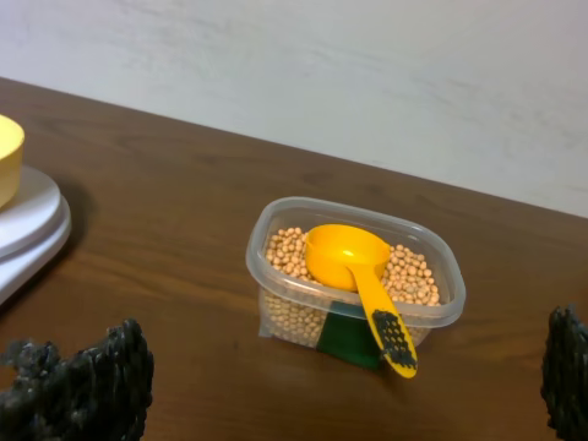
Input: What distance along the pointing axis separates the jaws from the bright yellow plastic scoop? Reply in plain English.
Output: Along the tool axis, the bright yellow plastic scoop sits beyond the tool tip by 17.3 cm.
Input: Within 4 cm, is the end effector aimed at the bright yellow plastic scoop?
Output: No.
